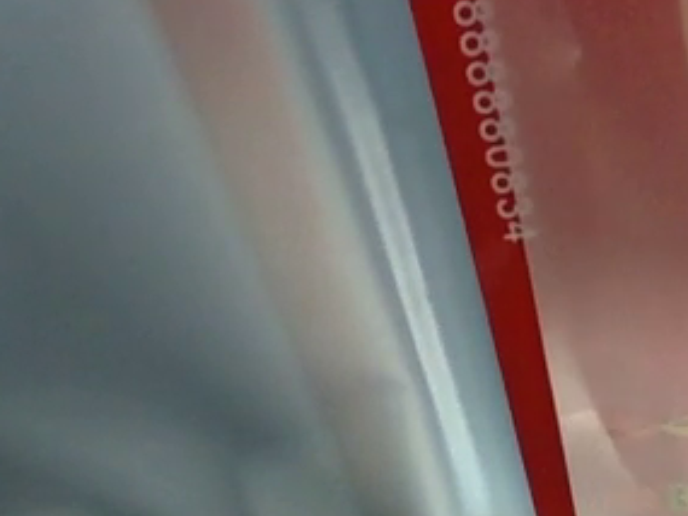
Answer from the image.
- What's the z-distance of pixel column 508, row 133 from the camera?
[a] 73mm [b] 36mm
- [a] 73mm
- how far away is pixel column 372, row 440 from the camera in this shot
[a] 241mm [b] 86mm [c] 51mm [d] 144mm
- [b] 86mm
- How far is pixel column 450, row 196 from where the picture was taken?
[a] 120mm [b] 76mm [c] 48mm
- [b] 76mm
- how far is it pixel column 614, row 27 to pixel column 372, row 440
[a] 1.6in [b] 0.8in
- [a] 1.6in
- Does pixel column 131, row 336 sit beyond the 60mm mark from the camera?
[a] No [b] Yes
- [b] Yes
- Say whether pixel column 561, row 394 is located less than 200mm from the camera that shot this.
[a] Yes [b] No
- [a] Yes
